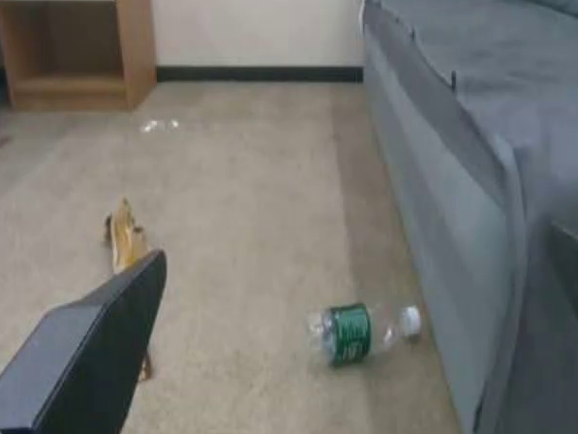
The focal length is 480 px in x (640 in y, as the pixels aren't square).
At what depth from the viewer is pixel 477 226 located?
1.521 feet

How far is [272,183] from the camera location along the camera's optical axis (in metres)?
1.185

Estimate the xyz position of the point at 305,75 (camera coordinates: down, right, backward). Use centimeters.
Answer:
(-42.8, 6.9, -190.2)

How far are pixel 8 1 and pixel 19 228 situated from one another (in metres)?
0.819

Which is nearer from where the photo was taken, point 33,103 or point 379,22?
point 379,22

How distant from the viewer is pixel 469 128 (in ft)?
1.672

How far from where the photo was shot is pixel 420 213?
710mm

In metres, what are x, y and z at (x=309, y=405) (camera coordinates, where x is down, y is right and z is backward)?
(0.189, 0.028, -0.642)

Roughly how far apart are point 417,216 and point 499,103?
0.235 meters

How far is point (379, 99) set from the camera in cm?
115.0

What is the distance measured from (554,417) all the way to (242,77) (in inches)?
64.59

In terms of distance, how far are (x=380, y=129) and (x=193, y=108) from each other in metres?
0.760

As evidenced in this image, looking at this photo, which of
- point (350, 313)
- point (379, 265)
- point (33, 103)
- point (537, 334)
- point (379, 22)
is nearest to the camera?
point (537, 334)

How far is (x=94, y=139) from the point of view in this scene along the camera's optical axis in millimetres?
1433

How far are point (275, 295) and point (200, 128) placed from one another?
0.779m

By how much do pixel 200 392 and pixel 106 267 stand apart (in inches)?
13.80

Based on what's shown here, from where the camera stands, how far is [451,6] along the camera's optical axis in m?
1.121

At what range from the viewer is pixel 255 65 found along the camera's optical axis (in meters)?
1.897

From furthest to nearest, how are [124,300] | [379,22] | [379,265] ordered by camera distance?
[379,22] > [379,265] > [124,300]

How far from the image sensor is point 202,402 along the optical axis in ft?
2.142

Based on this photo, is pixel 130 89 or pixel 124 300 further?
pixel 130 89

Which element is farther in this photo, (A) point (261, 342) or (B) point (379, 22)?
(B) point (379, 22)

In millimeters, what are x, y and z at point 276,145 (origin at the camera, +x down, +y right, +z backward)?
(-155, -34, -1379)
